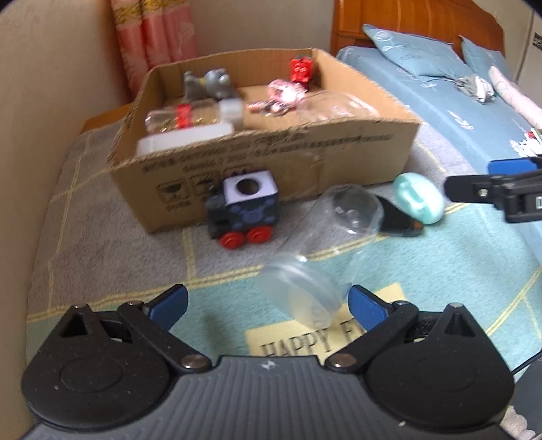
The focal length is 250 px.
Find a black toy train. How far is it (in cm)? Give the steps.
Location: (243, 210)
Edge pixels: (207, 217), (278, 204)
Span in the image = sqrt((278 - 207)^2 + (217 - 204)^2) = 72 px
Actual span ≈ 4.9 cm
Distance = focal length * actual span / span in the image = 250 * 4.9 / 72 = 17.0 cm
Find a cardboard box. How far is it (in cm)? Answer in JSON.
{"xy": [164, 187], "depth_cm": 16.6}
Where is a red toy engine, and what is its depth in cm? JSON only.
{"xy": [301, 64], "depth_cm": 30.1}
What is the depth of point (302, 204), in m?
0.222
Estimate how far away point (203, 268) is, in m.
0.186
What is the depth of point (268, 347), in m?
0.153
